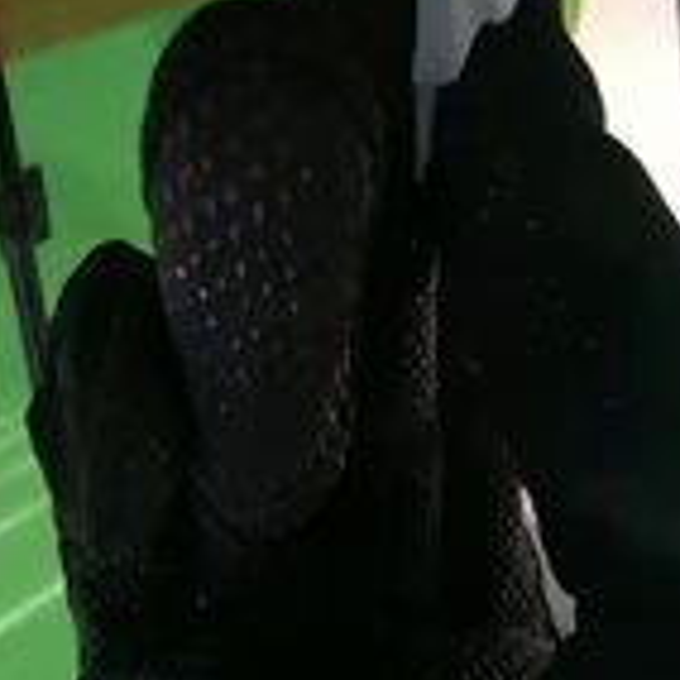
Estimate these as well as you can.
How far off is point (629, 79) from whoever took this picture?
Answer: 284.6 cm
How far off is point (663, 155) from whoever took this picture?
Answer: 298.5 cm
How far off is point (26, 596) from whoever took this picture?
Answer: 110.0 cm
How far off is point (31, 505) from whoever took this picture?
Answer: 109.6 cm
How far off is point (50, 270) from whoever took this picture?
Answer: 108.2 cm
